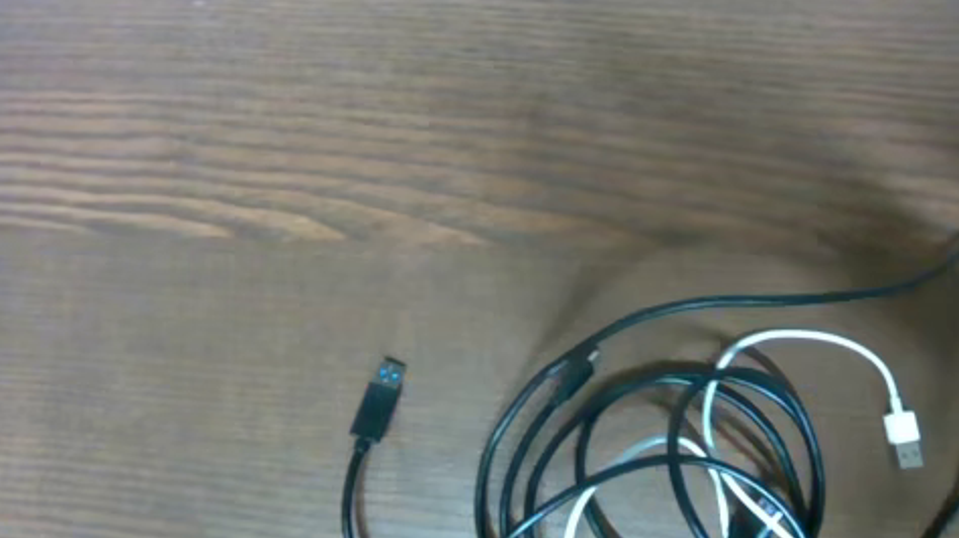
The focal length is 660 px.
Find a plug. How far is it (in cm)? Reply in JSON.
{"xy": [903, 421], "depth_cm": 31.5}
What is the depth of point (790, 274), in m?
0.329
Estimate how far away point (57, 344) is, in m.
0.334
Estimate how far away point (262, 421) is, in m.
0.325
